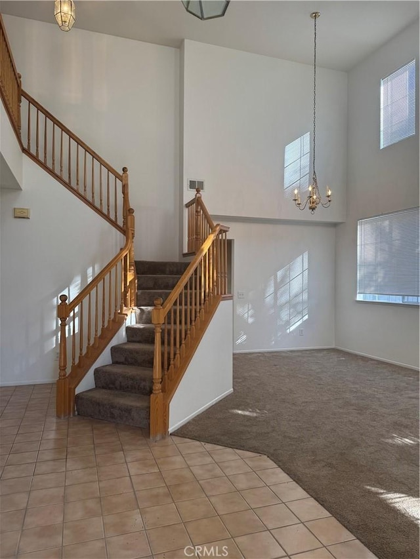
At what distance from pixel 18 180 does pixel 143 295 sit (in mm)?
2221

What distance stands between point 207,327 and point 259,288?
3.58 meters

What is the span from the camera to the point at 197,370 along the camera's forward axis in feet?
13.2

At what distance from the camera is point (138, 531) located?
217cm

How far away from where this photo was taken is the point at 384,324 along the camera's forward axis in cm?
688

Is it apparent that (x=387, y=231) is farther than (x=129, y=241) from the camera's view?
Yes

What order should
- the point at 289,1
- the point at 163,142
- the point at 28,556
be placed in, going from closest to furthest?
the point at 28,556
the point at 289,1
the point at 163,142

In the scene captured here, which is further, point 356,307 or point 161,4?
point 356,307

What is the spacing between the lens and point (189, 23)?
646 cm

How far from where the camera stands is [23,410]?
13.8 feet

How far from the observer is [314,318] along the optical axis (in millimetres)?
8102

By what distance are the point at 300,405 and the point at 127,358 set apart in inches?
82.6

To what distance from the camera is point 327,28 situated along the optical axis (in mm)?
6543

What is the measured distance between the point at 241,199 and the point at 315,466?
5.26 m

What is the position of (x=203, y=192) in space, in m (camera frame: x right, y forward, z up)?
(-0.12, 7.03, 1.65)

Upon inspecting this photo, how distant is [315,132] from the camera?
7777 mm

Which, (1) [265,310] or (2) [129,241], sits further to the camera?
(1) [265,310]

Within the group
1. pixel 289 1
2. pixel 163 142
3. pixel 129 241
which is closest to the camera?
pixel 129 241

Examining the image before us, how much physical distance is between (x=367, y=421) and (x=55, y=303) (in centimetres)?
431

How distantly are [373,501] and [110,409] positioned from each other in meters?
2.46

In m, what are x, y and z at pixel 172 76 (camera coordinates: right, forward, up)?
(-0.71, 7.16, 3.91)

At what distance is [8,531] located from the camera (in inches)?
85.1

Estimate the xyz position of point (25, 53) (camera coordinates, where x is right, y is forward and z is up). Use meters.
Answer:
(-3.08, 6.24, 3.79)
